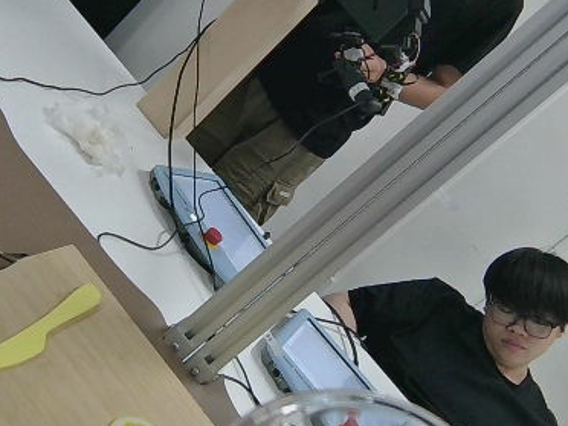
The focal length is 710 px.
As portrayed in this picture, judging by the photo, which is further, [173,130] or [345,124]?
[345,124]

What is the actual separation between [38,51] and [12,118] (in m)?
0.261

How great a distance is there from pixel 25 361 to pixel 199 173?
790 mm

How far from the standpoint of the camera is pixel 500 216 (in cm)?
250.3

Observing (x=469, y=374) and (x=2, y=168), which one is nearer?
(x=2, y=168)

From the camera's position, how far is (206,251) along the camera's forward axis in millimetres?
1127

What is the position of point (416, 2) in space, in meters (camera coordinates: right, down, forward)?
(0.229, -0.365, 1.214)

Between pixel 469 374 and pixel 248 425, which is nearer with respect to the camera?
pixel 248 425

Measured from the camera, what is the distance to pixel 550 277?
1552 millimetres

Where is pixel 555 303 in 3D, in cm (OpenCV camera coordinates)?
(58.1, 19.3, 152.9)

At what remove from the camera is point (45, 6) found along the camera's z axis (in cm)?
137.5

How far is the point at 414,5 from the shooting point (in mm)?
1216

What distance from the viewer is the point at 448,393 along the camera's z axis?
154.3 centimetres

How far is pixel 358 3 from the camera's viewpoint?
1240 millimetres

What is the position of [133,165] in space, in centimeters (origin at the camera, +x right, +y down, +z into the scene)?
(-25.8, -8.1, 120.4)

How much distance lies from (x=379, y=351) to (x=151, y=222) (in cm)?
72.0

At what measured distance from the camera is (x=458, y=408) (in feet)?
5.033

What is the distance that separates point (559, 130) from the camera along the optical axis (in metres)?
2.406

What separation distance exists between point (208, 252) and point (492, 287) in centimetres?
76.5

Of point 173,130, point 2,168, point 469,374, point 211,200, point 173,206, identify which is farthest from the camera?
point 469,374

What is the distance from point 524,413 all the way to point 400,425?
1.539m

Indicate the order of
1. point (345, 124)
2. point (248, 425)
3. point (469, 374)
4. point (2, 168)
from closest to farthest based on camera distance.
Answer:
point (248, 425)
point (2, 168)
point (469, 374)
point (345, 124)

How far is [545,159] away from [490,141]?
1956mm
